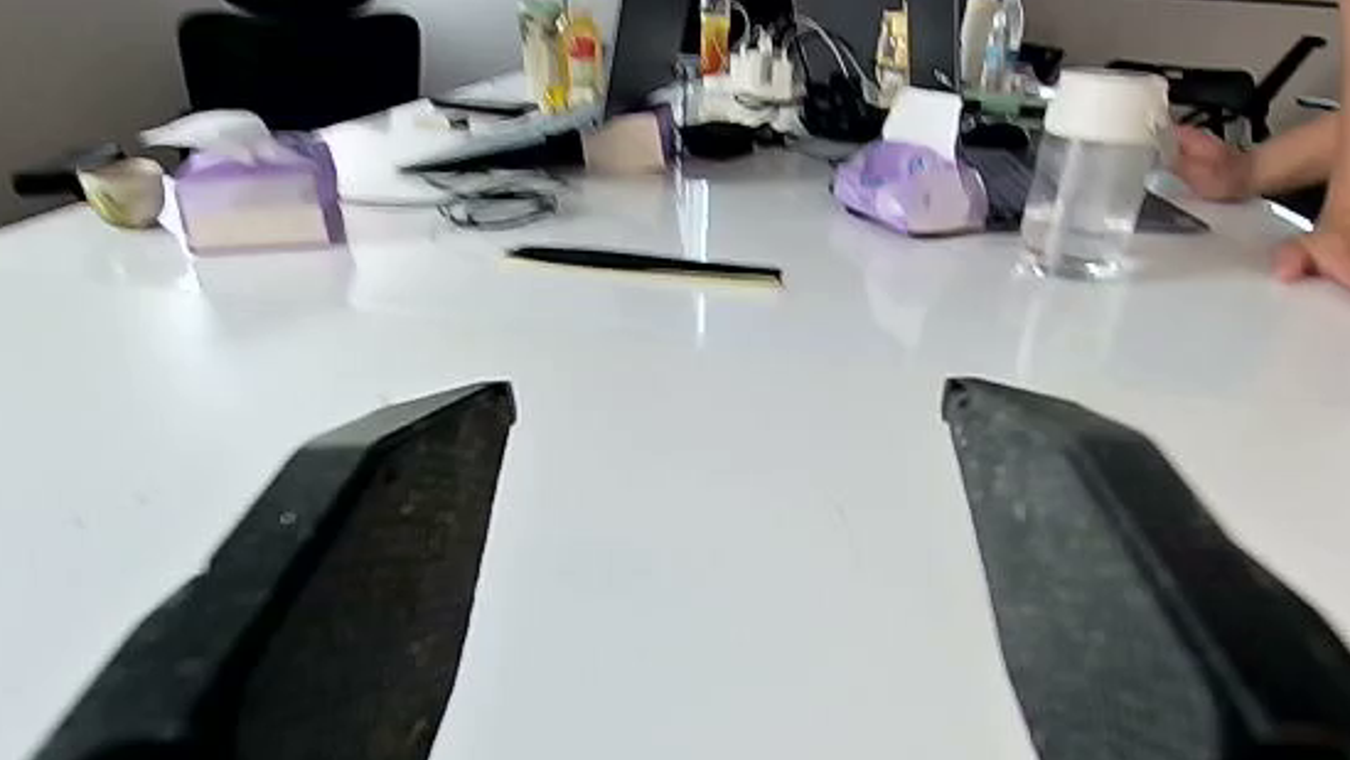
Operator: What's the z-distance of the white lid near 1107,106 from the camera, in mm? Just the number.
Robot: 545
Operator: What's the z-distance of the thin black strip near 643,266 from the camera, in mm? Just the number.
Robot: 577
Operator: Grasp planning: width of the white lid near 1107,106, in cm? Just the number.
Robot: 5.0
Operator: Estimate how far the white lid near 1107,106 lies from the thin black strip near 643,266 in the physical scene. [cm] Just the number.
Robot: 36.3
